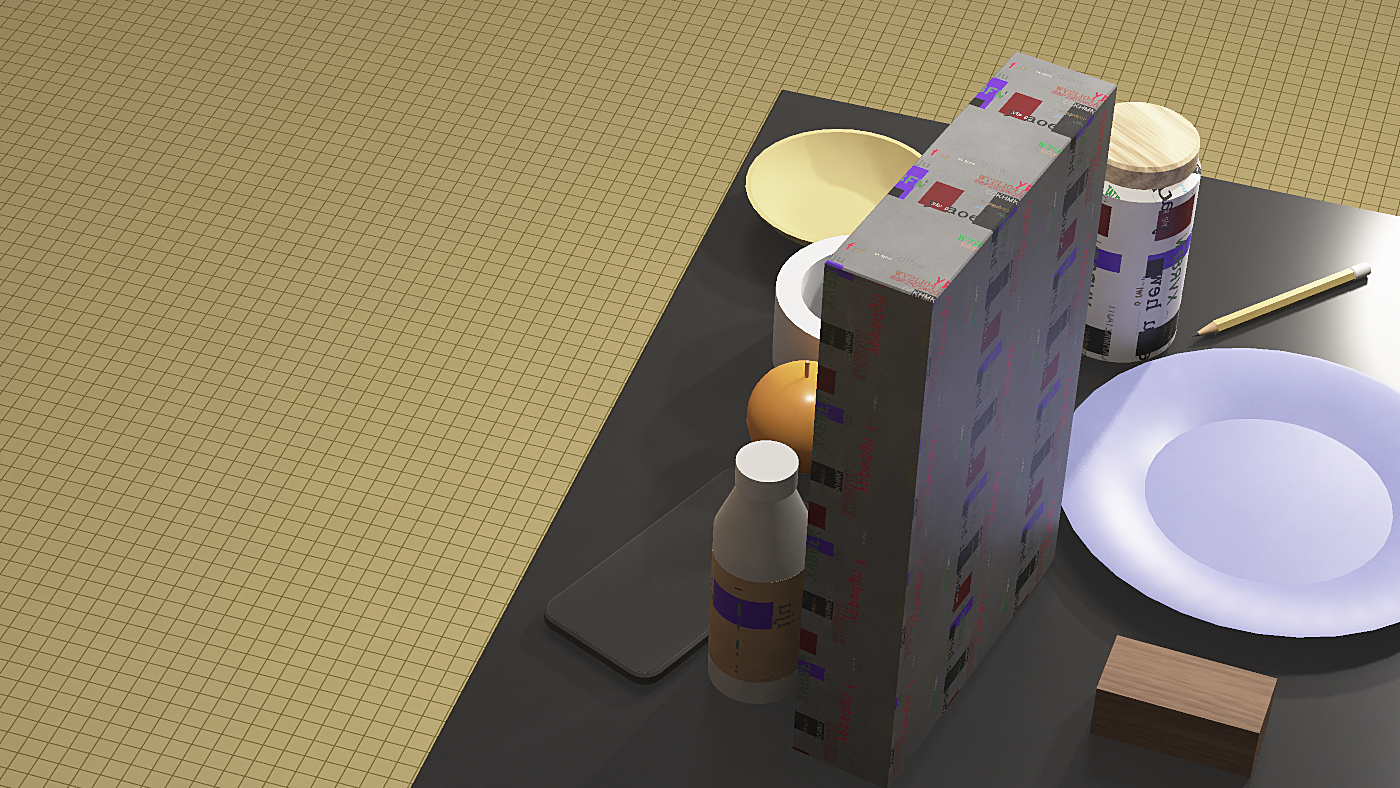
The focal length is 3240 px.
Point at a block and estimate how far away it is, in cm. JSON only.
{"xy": [1183, 706], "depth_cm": 157.4}
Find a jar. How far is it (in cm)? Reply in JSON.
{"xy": [1142, 234], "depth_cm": 175.6}
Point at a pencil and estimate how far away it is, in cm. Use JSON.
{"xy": [1286, 299], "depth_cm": 186.0}
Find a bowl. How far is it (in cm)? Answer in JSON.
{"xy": [825, 181], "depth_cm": 193.8}
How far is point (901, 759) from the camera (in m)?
1.573
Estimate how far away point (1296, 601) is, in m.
1.664
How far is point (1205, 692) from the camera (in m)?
1.582
